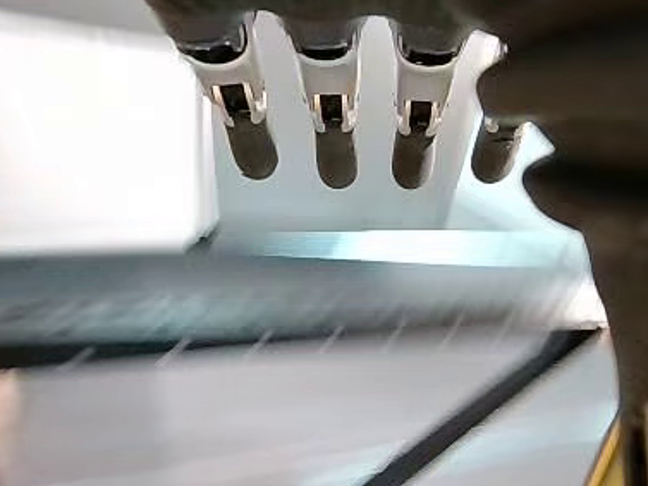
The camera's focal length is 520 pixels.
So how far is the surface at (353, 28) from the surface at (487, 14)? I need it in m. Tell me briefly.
It comes to 0.054 m.
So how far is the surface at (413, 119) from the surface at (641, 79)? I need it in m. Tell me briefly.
It comes to 0.118 m.
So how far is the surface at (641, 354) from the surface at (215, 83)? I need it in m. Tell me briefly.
It comes to 0.122 m.
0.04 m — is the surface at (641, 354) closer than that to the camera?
no
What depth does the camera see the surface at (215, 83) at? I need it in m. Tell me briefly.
That's 0.143 m.
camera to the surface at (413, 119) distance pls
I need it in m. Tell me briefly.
It's about 0.162 m away.
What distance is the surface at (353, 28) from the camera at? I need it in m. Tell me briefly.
0.112 m or so.
